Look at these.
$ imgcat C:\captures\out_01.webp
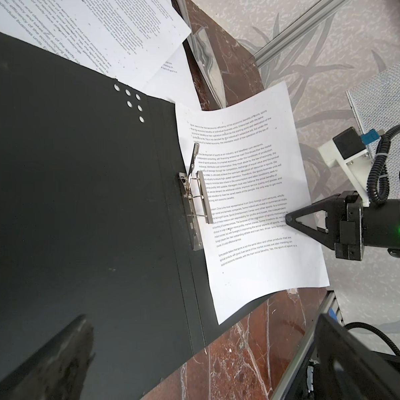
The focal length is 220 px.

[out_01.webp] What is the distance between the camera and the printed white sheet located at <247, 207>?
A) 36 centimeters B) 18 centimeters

A

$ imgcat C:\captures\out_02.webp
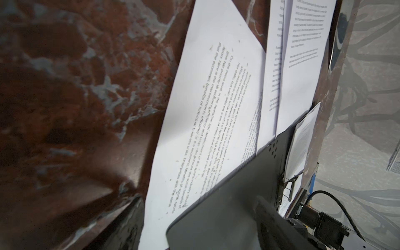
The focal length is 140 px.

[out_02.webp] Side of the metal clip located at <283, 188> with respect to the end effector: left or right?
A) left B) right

B

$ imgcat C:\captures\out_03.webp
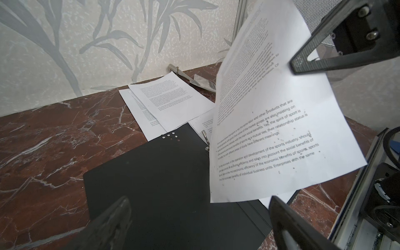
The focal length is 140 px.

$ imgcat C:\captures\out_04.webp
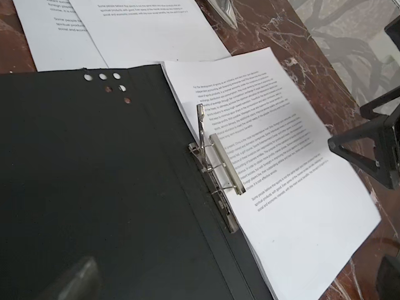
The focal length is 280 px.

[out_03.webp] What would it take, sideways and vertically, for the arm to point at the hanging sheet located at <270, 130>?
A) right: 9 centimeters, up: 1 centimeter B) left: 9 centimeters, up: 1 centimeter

A

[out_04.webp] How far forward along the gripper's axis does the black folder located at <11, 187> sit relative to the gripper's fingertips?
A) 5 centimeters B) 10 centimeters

B

